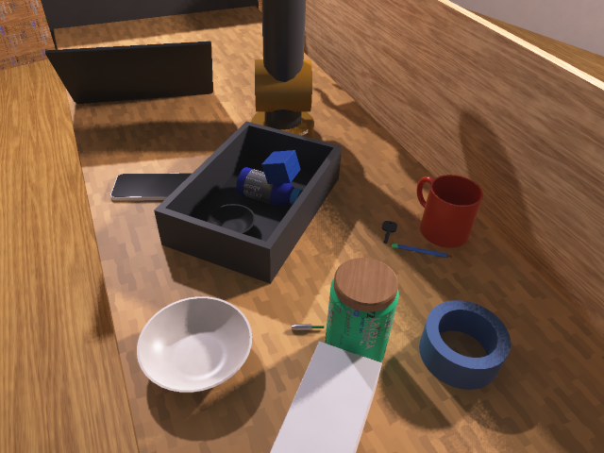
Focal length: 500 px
### The phone at x=145, y=186 from the jar at x=361, y=308, distance? Roughly is fine.
About 0.53m, straight-line.

### Which has the larger distance to the camera, the jar at x=361, y=308 or the point at x=166, y=213?
The point at x=166, y=213 sits farther back.

### Tell me the distance between the camera and the bowl at x=194, y=344. Roughly is fine.
The bowl at x=194, y=344 sits about 0.68m away.

### How far away does the phone at x=145, y=186 sit from the point where this was shot? Roughly is fine.
About 0.92m.

### Which is further off, the point at x=152, y=189 or the point at x=206, y=299?
My answer is the point at x=152, y=189.

